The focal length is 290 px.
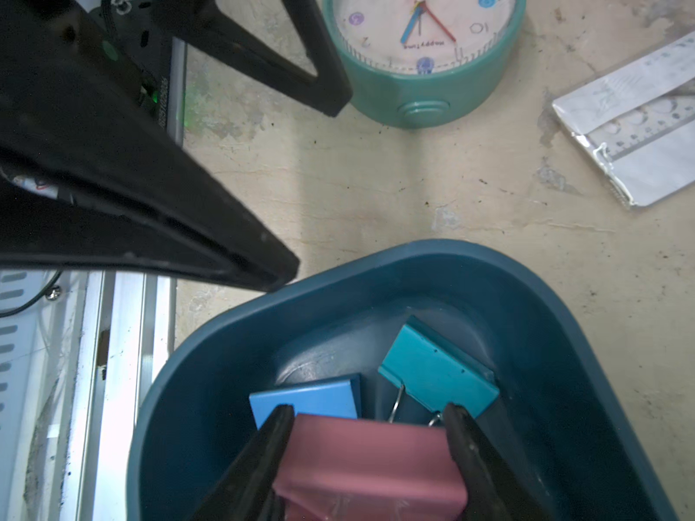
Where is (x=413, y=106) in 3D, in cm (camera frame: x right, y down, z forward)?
(4.1, -8.9, 17.8)

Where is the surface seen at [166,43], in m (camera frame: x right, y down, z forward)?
(-0.146, -0.165, 0.250)

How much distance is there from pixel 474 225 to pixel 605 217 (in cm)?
7.5

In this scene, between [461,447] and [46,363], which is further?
[46,363]

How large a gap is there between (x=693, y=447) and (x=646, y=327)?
5.4 centimetres

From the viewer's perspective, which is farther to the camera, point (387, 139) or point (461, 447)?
point (387, 139)

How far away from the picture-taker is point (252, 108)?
0.225 metres

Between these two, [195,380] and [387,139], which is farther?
[387,139]

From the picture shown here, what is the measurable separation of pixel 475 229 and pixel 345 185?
0.087 m

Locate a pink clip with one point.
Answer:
[365,464]

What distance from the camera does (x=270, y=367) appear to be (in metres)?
0.169

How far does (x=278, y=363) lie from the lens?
0.559 ft

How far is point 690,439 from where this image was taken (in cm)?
12.9

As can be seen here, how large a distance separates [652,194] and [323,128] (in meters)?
0.204

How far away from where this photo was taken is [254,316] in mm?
119

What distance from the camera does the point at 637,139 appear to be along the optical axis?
0.531ft

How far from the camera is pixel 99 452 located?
7.15 inches

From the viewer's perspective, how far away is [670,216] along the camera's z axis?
154 millimetres
